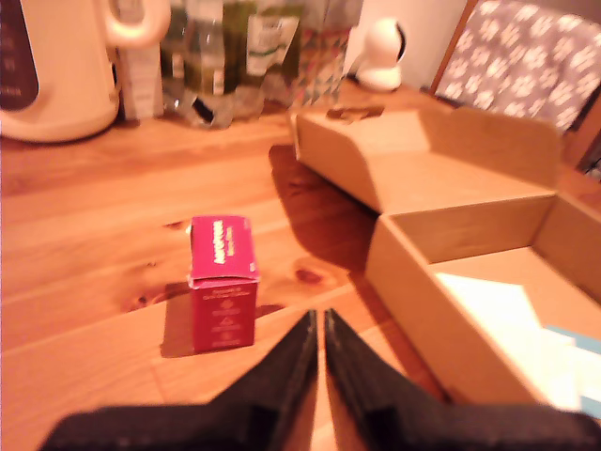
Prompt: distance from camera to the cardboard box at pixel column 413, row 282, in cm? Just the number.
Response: 32.5

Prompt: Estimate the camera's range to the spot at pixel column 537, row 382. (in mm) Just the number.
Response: 321

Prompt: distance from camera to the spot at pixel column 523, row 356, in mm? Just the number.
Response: 340

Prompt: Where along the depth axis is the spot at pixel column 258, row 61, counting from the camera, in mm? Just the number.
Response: 631

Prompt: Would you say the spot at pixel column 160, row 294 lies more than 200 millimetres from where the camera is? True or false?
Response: true

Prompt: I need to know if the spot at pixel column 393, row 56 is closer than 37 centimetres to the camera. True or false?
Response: false

